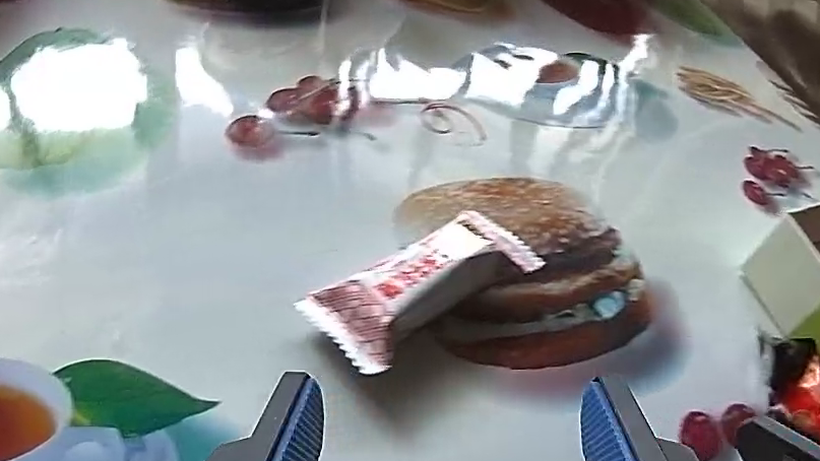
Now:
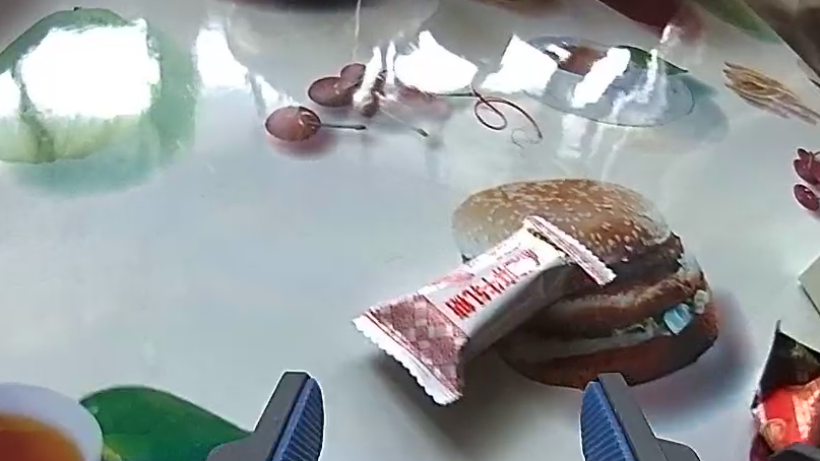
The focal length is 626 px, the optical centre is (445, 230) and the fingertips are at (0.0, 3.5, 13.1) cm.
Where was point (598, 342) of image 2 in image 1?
[530, 326]
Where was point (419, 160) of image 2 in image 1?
[366, 163]
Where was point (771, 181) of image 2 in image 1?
[720, 178]
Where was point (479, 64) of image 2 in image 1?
[435, 74]
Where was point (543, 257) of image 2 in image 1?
[470, 246]
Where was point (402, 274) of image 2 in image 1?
[342, 263]
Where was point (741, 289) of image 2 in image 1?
[680, 280]
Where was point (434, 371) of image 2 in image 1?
[365, 346]
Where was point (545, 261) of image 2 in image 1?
[471, 249]
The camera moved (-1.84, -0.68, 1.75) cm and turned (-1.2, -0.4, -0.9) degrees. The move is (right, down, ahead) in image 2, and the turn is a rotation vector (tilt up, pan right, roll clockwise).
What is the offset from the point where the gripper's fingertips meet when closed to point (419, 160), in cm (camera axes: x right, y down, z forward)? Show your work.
Same point in image 1: (366, 163)
Lens distortion: small
Corrected for the turn = (366, 163) rotated by (1.2, 0.4, 0.9) degrees = (371, 149)
Shift in x = 371 - 419 = -48 px
Pixels from centre = 371 - 445 = -74 px
Depth = (focal length × move right - pixels from centre × move ahead) / shift = (626 × (-1.84) - (-74) × 1.75) / (-48) = (-1151.84 - (-129.5)) / (-48) = -1022.34 / (-48) = 21.3 cm
Right of the camera = (x - centre x) × depth / focal length = (419 - 445) × 21.3 / 626 = -0.9 cm
Down from the camera = (y - centre y) × depth / focal length = (160 - 230) × 21.3 / 626 = -2.4 cm
Offset = (right, down, depth) - fingertips = (-0.9, -2.4, 21.3) - (0.0, 3.5, 13.1) = (-0.9, -5.9, 8.2) cm
Between the fingers? no
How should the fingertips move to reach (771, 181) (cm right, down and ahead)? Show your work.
Same point in image 1: (720, 178)
Lens distortion: too large to triangulate
Depth ≈ 27.5 cm
Right of the camera ≈ 15.9 cm
Down from the camera ≈ -2.4 cm
Offset = (right, down, depth) - fingertips = (15.9, -2.4, 27.5) - (0.0, 3.5, 13.1) = (15.9, -5.9, 14.4) cm
Between the fingers? no
